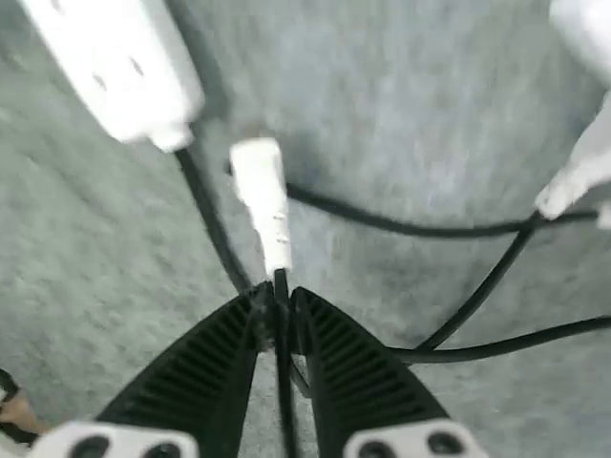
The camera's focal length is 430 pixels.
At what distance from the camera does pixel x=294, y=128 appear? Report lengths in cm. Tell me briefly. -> About 14.3 cm from the camera.
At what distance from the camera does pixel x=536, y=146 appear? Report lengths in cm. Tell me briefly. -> About 14.1 cm from the camera.
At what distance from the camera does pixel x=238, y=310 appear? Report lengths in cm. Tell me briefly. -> About 11.4 cm from the camera.
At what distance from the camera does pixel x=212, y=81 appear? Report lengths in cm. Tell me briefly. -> About 13.8 cm from the camera.
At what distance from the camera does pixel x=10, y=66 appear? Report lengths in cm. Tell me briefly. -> About 14.0 cm from the camera.
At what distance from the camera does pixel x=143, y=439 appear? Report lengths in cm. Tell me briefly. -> About 7.1 cm from the camera.
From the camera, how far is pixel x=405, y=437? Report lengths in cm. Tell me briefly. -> 7.3 cm from the camera.
